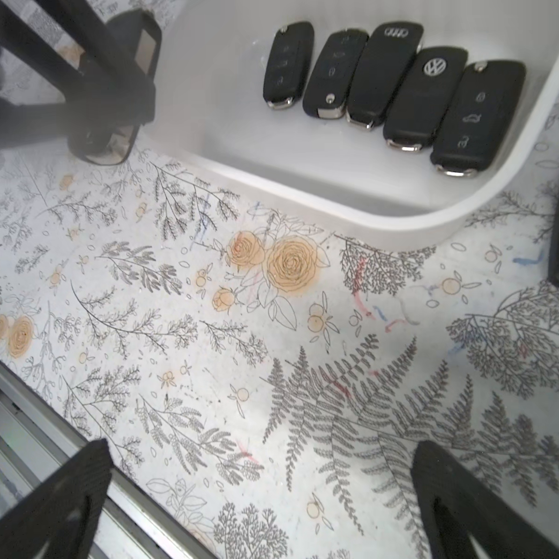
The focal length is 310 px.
Seen from the wrist camera, the small flip key seen at (x=341, y=53) sits off the gripper axis vertically, at 4.9 inches up.
For the fingertips to be even with the small flip key seen at (x=341, y=53), the arm must advance 8.2 inches.
The horizontal and vertical correction to target the car key seen at (x=477, y=119) is 4.8 inches right and 3.3 inches up.
In the plane at right angles to the fingers, the tool must move to align with the slim dark key seen at (x=425, y=94) by 3.9 inches right and 3.8 inches up.
Depth-wise, along the approach, the car key seen at (x=477, y=119) lies in front of the fingers by 5.3 inches.
With the gripper as reference, the small flip key seen at (x=341, y=53) sits to the right.
